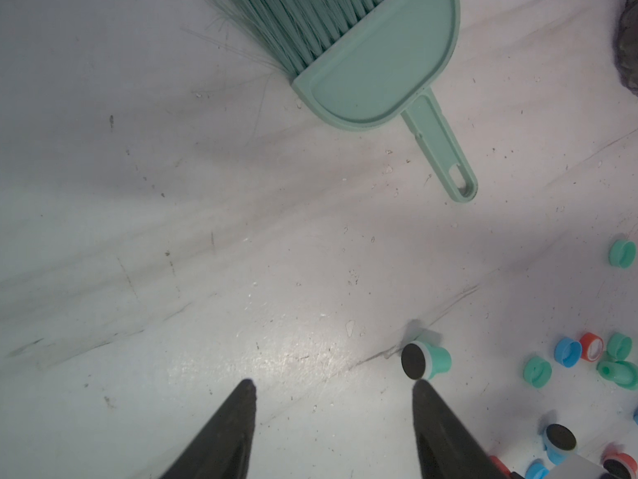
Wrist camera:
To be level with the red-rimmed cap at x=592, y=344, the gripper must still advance 14.0 centimetres.
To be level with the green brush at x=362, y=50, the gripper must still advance 13.0 centimetres.
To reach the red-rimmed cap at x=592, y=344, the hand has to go right.
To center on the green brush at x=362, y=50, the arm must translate right.
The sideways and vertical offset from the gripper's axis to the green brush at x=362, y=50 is 1.4 centimetres right and 10.7 centimetres up.
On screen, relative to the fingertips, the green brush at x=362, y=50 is higher.
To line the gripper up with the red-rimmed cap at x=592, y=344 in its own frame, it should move 25.5 centimetres right and 12.5 centimetres down.
